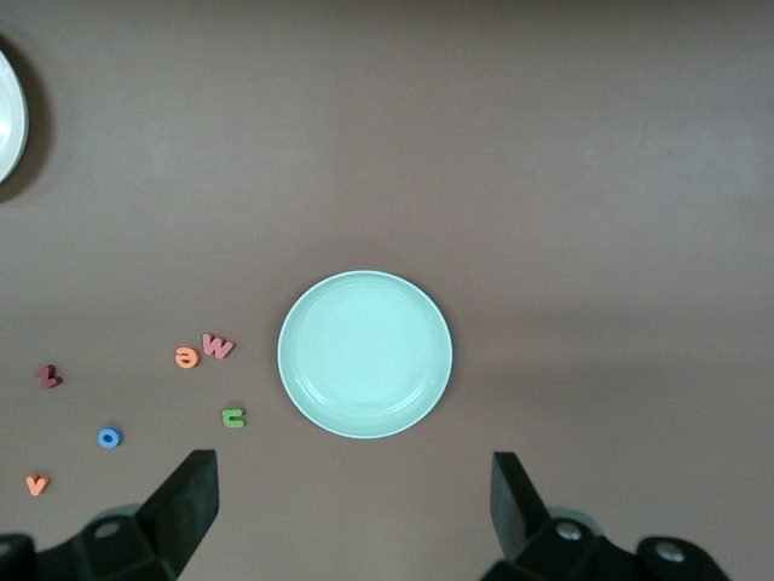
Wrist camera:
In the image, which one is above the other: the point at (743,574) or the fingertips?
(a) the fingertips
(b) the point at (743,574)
a
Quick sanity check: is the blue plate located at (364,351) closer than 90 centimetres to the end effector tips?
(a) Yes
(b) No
a
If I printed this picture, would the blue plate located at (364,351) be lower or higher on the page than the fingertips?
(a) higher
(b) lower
a
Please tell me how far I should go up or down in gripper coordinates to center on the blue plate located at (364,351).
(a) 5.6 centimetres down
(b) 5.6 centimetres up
a
